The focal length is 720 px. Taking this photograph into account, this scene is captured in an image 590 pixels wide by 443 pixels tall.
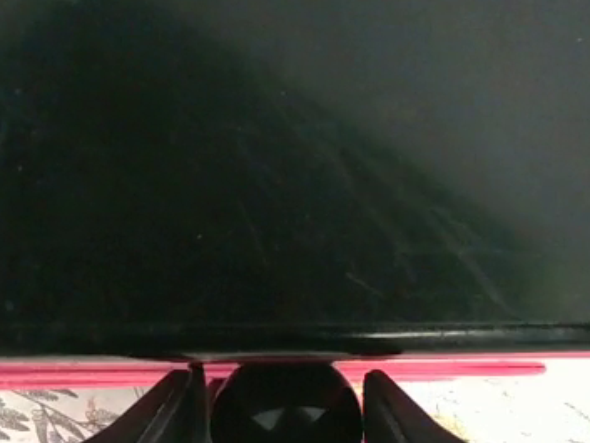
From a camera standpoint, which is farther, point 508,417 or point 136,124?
point 508,417

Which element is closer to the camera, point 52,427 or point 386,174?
point 386,174

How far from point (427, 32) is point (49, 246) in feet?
0.245

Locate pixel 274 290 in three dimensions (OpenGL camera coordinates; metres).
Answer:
(-0.003, -0.011, -0.116)

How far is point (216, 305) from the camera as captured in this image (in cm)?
11.4

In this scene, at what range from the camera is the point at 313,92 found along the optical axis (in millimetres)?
124

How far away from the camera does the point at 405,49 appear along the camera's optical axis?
12.9 centimetres

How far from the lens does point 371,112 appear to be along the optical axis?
125 mm

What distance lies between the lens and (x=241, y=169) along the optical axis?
0.390 feet

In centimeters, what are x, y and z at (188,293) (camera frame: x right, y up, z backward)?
(-1.7, -1.2, -11.4)

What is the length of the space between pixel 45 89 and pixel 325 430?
0.253 feet

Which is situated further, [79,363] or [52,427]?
[52,427]

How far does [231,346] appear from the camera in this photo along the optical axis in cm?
11.5

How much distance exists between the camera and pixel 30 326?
109 millimetres

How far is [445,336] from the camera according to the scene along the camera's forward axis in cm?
12.1

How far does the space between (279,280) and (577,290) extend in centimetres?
5.4

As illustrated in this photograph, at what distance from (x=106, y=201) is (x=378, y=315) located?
0.048 metres
